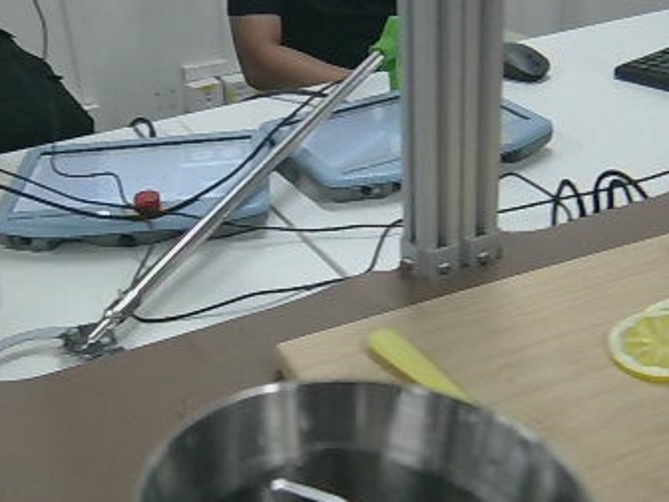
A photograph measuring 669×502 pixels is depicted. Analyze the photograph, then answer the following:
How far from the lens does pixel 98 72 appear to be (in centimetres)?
244.0

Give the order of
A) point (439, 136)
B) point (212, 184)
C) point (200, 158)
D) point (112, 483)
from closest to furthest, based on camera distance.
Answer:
point (112, 483), point (439, 136), point (212, 184), point (200, 158)

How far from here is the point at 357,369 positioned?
0.538 m

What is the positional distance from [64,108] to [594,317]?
0.949m

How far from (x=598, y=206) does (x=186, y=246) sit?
0.374 meters

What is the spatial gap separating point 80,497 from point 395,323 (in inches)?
8.48

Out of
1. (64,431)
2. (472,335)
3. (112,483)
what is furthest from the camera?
(472,335)

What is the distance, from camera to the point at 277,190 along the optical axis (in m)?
1.049

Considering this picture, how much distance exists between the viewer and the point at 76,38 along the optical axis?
237.6 cm

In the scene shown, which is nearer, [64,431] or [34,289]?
[64,431]

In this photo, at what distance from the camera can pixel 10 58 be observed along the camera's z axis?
1.336 meters

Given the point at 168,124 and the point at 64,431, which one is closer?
the point at 64,431

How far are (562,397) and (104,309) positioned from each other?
1.413 feet

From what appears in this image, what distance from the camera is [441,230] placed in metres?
0.637

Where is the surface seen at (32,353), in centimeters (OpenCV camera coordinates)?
(-25.7, 8.8, 77.3)

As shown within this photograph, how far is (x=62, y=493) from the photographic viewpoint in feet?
1.578

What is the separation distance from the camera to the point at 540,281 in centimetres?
61.7

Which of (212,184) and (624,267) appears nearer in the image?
(624,267)

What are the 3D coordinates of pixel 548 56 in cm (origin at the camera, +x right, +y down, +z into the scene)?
(32.0, -29.2, 142.5)

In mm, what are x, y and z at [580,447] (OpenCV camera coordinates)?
(123, 99, 476)

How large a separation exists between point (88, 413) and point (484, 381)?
230mm

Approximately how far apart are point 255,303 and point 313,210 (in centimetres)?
18.9

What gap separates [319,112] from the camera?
1.068m
